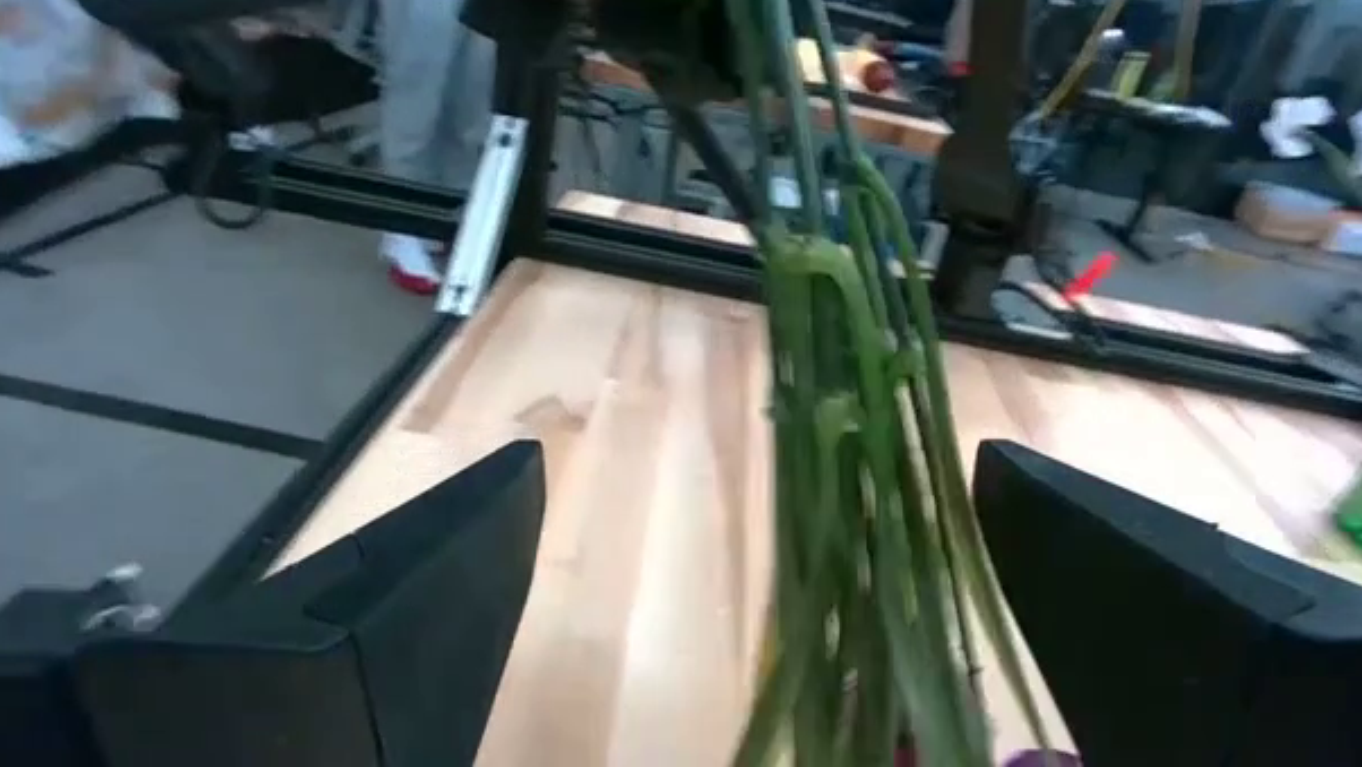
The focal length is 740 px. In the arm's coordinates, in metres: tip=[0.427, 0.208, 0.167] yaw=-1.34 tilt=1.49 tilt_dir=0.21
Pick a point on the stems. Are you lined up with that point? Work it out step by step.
Stems: pixel (849, 406)
Where the gripper would land if it went straight down: (779, 475)
Gap right in the image ≈ 0.007 m
Gap up in the image ≈ -0.003 m
Image right, in the arm's axes = (cos(yaw), sin(yaw)) = (cos(-1.34), sin(-1.34)) = (0.229, -0.973)
Image up, in the arm's axes = (-sin(yaw), cos(yaw)) = (0.973, 0.229)
Move = gap right * image right + gap up * image up = 0.007 * (0.229, -0.973) + (-0.003) * (0.973, 0.229) = (-0.001, -0.007) m
Goal = tip + move = (0.427, 0.208) + (-0.001, -0.007) = (0.426, 0.201) m
Length of the move = sqrt((-0.001)^2 + (-0.007)^2) = 0.007 m
Lined up (within 0.02 m)? 0.007 < 0.02, so yes
